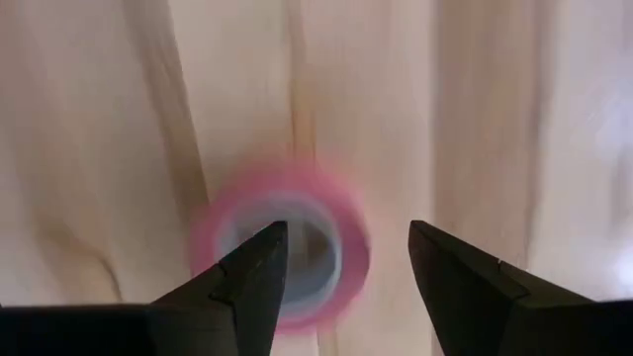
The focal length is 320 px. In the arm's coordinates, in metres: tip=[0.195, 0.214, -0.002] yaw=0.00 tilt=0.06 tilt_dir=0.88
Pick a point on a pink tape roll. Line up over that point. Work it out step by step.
Pink tape roll: at (295, 179)
Where the gripper would land: (352, 222)
Error right in the image ~ -0.021 m
Error up in the image ~ 0.016 m
Image right, in the arm's axes = (cos(yaw), sin(yaw)) = (cos(0.00), sin(0.00)) = (1.000, 0.000)
Image up, in the arm's axes = (-sin(yaw), cos(yaw)) = (0.000, 1.000)
Move = error right * image right + error up * image up = -0.021 * (1.000, 0.000) + 0.016 * (0.000, 1.000) = (-0.021, 0.016) m
Target = tip + move = (0.195, 0.214) + (-0.021, 0.016) = (0.174, 0.230) m
Distance to move = sqrt((-0.021)**2 + 0.016**2) = 0.026 m
Lined up already (within 0.02 m)? 0.026 >= 0.02, so no
